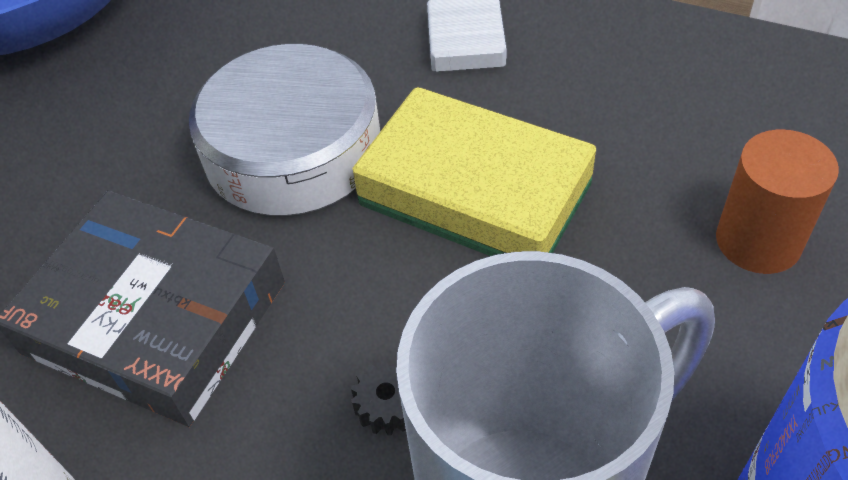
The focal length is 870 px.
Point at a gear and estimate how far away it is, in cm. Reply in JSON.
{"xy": [373, 402], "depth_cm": 32.5}
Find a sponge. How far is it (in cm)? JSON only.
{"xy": [474, 175], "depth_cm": 37.1}
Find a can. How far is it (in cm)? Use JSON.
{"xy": [284, 128], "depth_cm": 38.2}
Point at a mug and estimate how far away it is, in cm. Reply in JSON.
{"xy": [543, 371], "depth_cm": 28.5}
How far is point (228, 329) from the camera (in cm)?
33.9
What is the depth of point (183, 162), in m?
0.42
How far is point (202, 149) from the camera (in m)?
0.38
